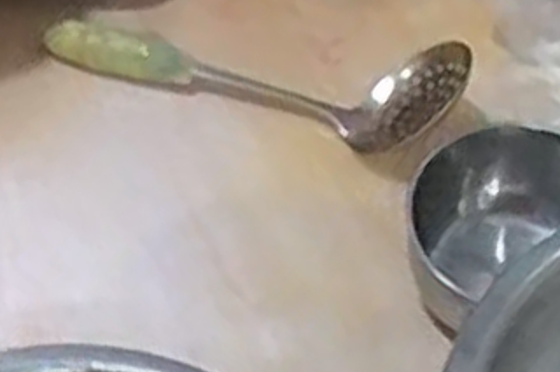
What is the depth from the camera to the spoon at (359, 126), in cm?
93.9
